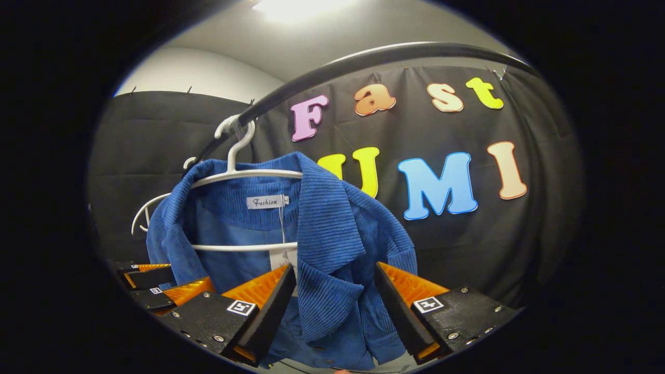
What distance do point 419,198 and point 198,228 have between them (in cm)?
76.7

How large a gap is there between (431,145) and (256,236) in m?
0.79

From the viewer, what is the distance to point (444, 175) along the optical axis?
2.050ft

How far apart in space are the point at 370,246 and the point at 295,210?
0.10 meters

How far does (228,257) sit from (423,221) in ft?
2.46

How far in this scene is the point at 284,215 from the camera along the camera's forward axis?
195 millimetres

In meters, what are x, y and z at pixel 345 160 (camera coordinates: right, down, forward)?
(0.062, -0.180, 0.841)

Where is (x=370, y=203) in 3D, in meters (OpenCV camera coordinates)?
(0.041, 0.016, 0.183)

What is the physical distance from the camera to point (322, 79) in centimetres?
11.8

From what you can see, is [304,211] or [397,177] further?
[397,177]

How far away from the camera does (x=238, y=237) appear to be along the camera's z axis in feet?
0.62

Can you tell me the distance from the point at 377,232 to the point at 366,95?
0.95 m

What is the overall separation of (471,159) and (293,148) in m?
0.99

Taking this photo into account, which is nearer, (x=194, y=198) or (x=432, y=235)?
(x=194, y=198)

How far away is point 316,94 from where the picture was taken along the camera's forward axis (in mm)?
968

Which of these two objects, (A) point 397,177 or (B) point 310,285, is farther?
(A) point 397,177

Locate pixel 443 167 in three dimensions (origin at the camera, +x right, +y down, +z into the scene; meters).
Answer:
(0.498, -0.121, 0.627)

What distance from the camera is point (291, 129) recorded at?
1.01 metres

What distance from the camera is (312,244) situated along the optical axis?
158 mm

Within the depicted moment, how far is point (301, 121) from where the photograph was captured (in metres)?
0.98

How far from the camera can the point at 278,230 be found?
0.642ft
